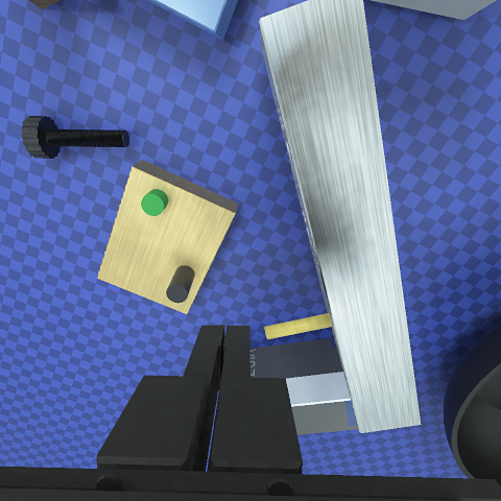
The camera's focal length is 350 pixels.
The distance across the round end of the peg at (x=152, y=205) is 13 mm.
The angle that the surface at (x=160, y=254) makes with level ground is 0°.
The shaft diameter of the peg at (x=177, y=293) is 13 mm.
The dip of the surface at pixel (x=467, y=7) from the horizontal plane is 80°.
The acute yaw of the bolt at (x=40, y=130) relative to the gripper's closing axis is 0°.
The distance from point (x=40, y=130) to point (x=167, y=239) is 94 mm.
